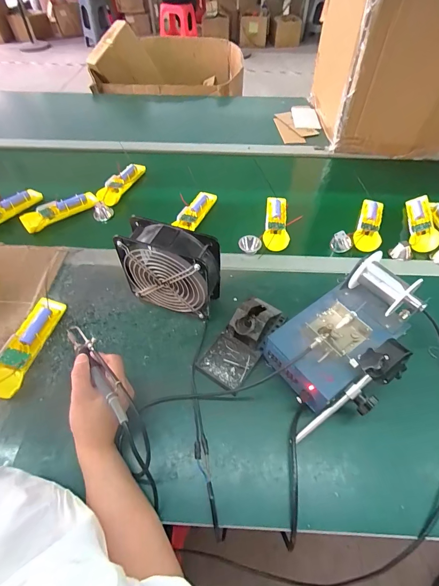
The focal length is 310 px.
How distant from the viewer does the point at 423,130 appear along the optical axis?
0.761m

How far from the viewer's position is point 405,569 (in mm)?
879

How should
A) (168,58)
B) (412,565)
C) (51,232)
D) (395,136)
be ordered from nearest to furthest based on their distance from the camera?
(51,232), (395,136), (412,565), (168,58)

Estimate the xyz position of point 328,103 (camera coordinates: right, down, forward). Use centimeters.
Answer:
(35.9, -62.3, 102.4)

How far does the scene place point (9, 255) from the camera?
0.531m

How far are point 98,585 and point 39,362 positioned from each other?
32.3 centimetres

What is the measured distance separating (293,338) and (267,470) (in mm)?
173

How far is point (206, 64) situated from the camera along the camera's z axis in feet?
4.178

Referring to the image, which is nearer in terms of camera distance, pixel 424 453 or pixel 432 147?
pixel 424 453

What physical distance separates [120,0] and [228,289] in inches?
93.66

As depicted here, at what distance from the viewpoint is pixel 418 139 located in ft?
2.568

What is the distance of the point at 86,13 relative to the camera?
1714 mm

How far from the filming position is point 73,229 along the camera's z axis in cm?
62.9

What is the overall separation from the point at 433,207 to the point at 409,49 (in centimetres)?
31.9

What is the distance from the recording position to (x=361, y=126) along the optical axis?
0.774m

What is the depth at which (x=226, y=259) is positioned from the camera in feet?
1.972

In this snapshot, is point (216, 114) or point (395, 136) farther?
point (216, 114)

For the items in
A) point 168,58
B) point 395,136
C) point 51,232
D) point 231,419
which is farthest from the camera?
point 168,58

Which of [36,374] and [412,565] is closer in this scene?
[36,374]

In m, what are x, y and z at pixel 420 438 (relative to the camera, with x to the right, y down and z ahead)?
(0.268, 0.194, 0.415)

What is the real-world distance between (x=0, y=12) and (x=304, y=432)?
2107mm

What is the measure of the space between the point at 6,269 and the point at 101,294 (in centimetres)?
16.0

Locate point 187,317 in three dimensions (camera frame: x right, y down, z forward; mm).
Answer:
(-53, 42, 519)
